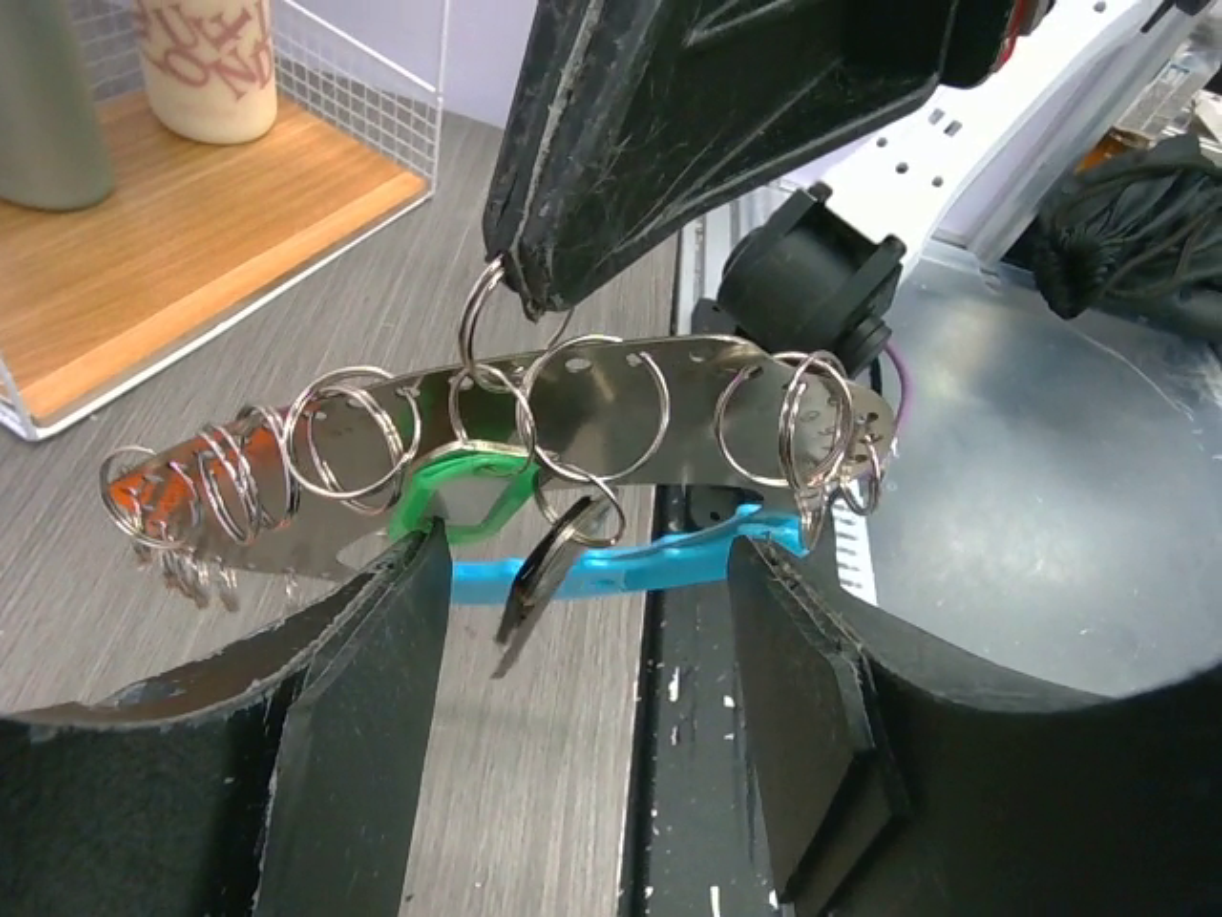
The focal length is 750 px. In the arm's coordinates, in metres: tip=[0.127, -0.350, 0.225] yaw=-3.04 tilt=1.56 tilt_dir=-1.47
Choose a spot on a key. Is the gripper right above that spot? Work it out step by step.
Key: pixel (541, 574)
Spot straight below the gripper: (595, 554)
Offset right in the picture ≈ -0.012 m
Offset up in the picture ≈ -0.013 m
Picture right, in the arm's axes = (cos(yaw), sin(yaw)) = (cos(-3.04), sin(-3.04)) = (-0.995, -0.101)
Picture up, in the arm's axes = (-sin(yaw), cos(yaw)) = (0.101, -0.995)
Move = offset right × picture right + offset up × picture up = -0.012 × (-0.995, -0.101) + (-0.013) × (0.101, -0.995) = (0.011, 0.014) m
Goal = tip + move = (0.127, -0.350) + (0.011, 0.014) = (0.138, -0.336) m
Distance to move = √(0.011² + 0.014²) = 0.018 m
Lined up (within 0.02 m)? 0.018 < 0.02, so yes
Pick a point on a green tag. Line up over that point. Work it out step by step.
Green tag: pixel (455, 463)
Spot straight below the gripper: (595, 554)
Offset right in the picture ≈ -0.030 m
Offset up in the picture ≈ 0.003 m
Picture right, in the arm's axes = (cos(yaw), sin(yaw)) = (cos(-3.04), sin(-3.04)) = (-0.995, -0.101)
Picture up, in the arm's axes = (-sin(yaw), cos(yaw)) = (0.101, -0.995)
Move = offset right × picture right + offset up × picture up = -0.030 × (-0.995, -0.101) + 0.003 × (0.101, -0.995) = (0.030, 0.000) m
Goal = tip + move = (0.127, -0.350) + (0.030, 0.000) = (0.157, -0.350) m
Distance to move = √(0.030² + 0.000²) = 0.030 m
Lined up before moving (within 0.02 m)? 0.030 ≥ 0.02, so no
